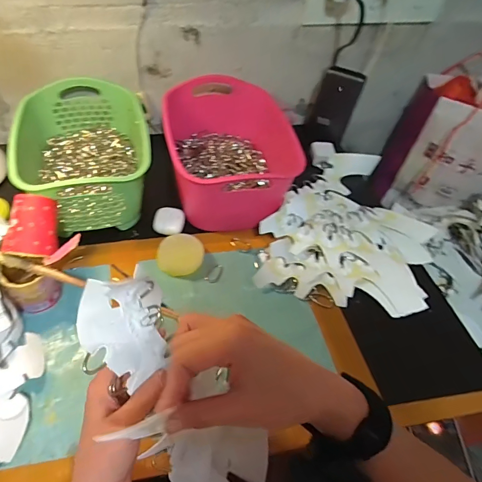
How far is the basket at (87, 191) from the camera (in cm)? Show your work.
Edge pixels: (70, 77), (70, 235)
Real size ≈ 25.4 cm
Apparent size = 235 - 77 = 158 px
Focal length ≈ 370 px
Distance = focal length * real size / apparent size = 370 * 25.4 / 158 = 59.5 cm
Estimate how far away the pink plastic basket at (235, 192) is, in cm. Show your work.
Edge pixels: (227, 75), (227, 231)
Real size ≈ 27.1 cm
Apparent size = 231 - 75 = 156 px
Distance = focal length * real size / apparent size = 370 * 27.1 / 156 = 64.3 cm
